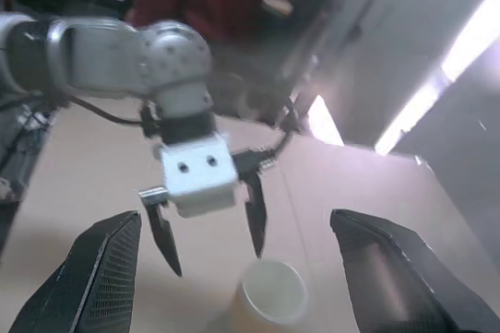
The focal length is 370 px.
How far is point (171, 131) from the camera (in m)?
0.279
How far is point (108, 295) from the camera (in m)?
0.074
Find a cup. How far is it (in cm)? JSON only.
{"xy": [268, 303], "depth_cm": 43.0}
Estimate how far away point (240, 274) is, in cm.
47.6
